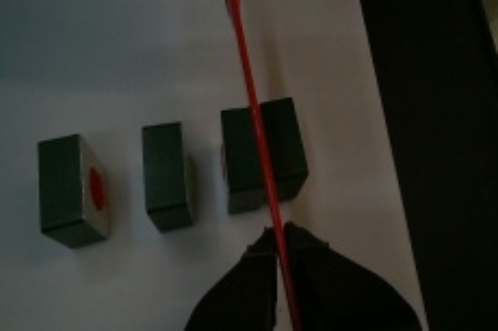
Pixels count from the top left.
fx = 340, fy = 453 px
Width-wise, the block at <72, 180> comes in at 1.3in.
